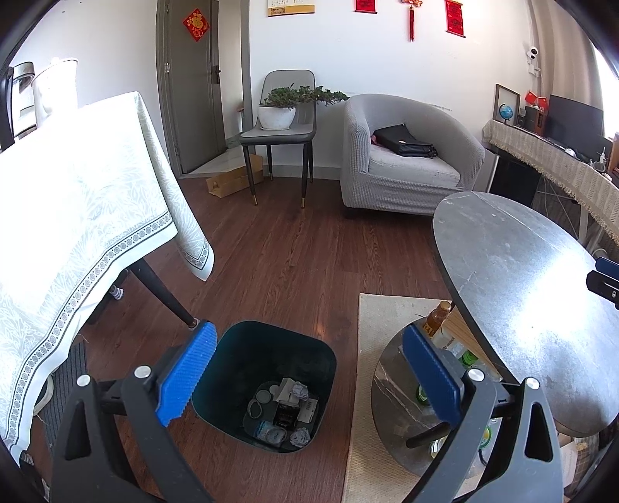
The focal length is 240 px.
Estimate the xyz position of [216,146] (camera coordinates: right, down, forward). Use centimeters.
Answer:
(-103.0, -123.8, 234.9)

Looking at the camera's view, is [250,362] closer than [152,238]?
No

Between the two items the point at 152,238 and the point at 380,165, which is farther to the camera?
the point at 380,165

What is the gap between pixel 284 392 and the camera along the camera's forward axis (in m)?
0.54

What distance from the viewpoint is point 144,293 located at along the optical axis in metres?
0.85

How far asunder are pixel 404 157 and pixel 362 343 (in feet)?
2.92

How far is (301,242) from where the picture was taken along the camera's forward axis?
1117mm

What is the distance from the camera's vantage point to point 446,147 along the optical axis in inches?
40.82

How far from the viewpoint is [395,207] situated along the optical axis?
3.630 feet

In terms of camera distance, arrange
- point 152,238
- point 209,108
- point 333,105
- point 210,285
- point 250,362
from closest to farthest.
1. point 152,238
2. point 250,362
3. point 210,285
4. point 333,105
5. point 209,108

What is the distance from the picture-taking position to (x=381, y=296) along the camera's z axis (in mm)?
848

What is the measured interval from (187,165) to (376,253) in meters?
1.97

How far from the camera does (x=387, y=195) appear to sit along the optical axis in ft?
3.48

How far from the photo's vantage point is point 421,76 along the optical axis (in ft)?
3.59

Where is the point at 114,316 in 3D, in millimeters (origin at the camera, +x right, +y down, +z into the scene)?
(-819, 256, 736)

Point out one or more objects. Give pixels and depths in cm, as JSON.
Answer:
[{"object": "black bag", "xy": [404, 141], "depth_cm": 111.3}, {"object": "amber bottle", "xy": [437, 319], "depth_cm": 50.8}, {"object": "potted plant", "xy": [286, 106], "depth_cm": 107.4}]

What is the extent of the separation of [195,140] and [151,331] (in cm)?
200.6

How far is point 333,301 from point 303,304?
0.11 m
